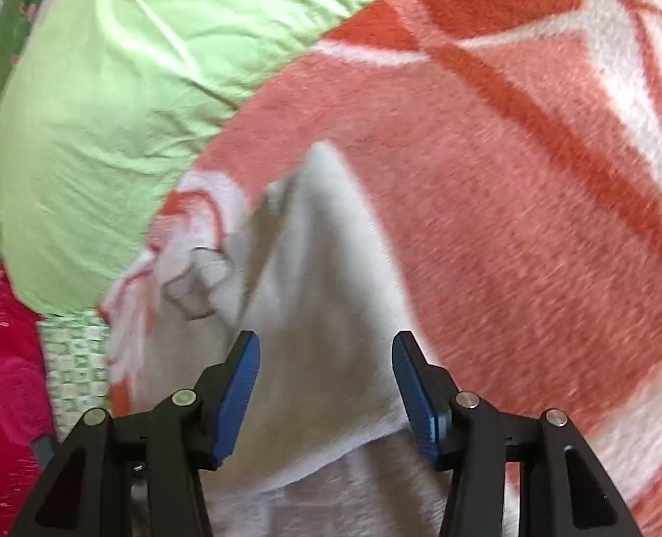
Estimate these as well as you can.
direct distance the orange-and-white blanket at (534, 175)–the point at (252, 27) (centimeters) = 28
measured depth of the orange-and-white blanket at (534, 175) (centimeters) = 14
the point at (550, 370) depth estimate (centimeters) = 11
the point at (507, 51) depth (centimeters) = 16
less depth (the point at (189, 30) vs the point at (167, 182)) = point at (189, 30)
